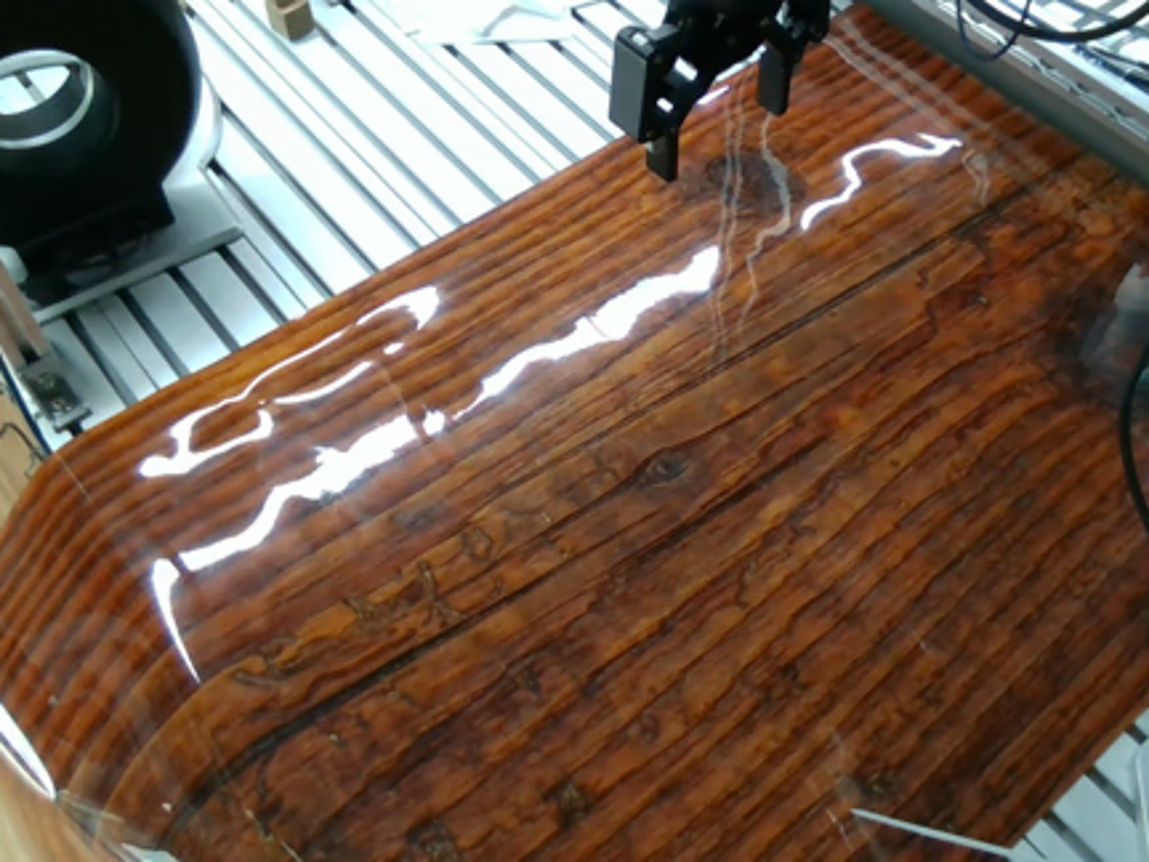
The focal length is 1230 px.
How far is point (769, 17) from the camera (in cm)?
67.2
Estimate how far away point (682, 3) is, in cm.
64.0
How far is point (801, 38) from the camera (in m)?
0.727
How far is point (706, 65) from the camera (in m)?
0.665
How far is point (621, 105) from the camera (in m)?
0.676
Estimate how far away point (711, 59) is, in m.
0.664
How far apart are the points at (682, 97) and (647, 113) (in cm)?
2.5
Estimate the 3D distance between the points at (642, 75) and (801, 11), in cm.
14.4
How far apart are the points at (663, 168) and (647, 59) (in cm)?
9.0
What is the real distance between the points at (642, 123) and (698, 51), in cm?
4.9
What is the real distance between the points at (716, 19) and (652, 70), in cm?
4.7
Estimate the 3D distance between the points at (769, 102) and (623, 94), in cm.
12.4
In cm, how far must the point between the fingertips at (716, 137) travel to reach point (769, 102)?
4.3
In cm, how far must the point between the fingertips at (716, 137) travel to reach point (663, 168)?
5.0
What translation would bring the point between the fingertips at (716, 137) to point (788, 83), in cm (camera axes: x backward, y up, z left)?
0.5, 3.1, -4.3
